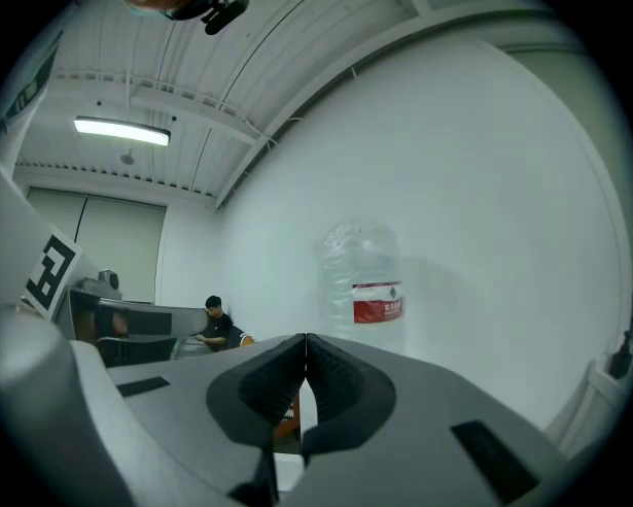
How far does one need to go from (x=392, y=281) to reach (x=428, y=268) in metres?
0.23

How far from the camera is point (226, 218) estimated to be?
2.42 m

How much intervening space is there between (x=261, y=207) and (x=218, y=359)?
1.60 meters

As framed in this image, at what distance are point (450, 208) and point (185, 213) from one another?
138.84 inches

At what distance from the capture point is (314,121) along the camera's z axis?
1105 millimetres

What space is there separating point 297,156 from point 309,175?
322 millimetres

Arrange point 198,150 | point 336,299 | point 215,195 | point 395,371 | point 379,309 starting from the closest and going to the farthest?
point 395,371
point 379,309
point 336,299
point 198,150
point 215,195

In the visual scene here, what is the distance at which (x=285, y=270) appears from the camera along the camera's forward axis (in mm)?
1075

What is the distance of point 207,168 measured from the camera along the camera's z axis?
6.374ft

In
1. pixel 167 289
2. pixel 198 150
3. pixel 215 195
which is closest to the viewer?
pixel 198 150

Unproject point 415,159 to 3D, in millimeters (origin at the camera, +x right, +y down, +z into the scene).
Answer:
(426, -404, 553)

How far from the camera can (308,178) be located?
3.415 feet

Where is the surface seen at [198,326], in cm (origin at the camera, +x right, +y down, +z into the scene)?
(-11.4, 7.0, 11.9)

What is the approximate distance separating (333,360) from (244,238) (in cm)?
185.1

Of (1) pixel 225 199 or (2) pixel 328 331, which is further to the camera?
(1) pixel 225 199

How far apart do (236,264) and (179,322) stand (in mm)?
1889

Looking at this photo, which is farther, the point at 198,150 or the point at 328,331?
the point at 198,150

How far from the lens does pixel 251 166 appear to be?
1948 mm

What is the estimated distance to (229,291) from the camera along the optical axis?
188.3 centimetres

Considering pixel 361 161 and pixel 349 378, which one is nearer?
pixel 349 378

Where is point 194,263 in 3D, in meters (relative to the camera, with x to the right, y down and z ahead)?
(-2.188, 0.165, 2.330)

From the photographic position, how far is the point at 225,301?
194.3cm

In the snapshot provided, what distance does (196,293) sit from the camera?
2.26 m
